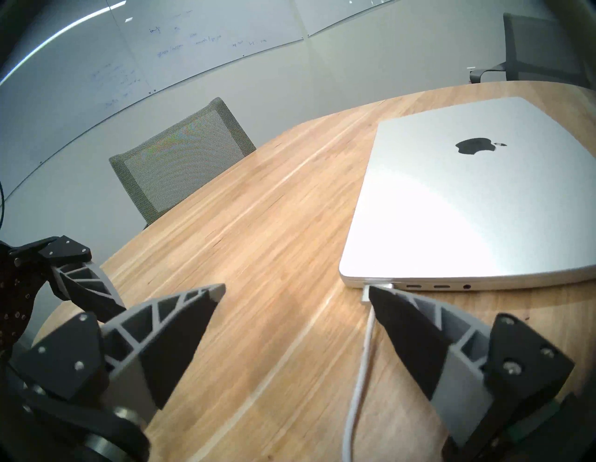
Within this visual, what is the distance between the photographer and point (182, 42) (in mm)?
1422

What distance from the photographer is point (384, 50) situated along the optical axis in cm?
180.1

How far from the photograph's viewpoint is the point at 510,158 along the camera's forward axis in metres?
0.156

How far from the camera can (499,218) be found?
12.2cm

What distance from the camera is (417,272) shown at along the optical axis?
4.77 inches

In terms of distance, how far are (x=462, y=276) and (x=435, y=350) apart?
0.207 ft

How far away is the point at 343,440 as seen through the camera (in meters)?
0.084

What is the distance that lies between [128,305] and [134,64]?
1767 mm

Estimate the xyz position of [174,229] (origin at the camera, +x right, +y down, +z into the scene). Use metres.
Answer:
(-0.219, 0.007, 0.397)

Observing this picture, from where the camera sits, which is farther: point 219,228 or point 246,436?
point 219,228

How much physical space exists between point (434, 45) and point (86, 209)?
2.814 m

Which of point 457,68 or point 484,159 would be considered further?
point 457,68

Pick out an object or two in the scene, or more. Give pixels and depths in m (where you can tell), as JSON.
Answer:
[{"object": "macbook", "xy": [477, 206], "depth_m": 0.137}, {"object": "charging cable", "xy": [364, 365]}, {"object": "port", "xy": [380, 285]}]

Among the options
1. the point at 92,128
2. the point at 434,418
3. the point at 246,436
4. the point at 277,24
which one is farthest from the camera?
the point at 277,24

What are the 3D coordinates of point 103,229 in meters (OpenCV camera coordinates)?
(-1.238, 0.030, 1.311)

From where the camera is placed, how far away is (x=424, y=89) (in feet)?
5.922

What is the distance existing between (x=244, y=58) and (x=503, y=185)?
2.213m

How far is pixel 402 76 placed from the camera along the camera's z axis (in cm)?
184.9
